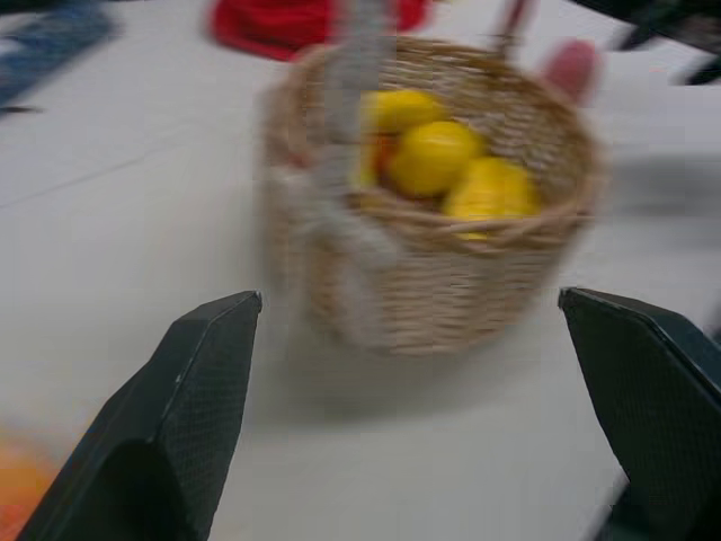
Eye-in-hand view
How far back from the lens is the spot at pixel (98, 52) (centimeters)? Depth: 47.1 centimeters.
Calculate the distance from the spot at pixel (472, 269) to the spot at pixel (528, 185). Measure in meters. Around 0.145 meters.
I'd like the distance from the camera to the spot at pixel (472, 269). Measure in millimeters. Approximately 196 millimeters.
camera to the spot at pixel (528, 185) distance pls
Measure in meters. Around 0.309 meters.
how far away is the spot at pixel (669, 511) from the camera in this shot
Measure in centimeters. The depth is 6.5 centimeters.
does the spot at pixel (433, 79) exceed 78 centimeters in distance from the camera no
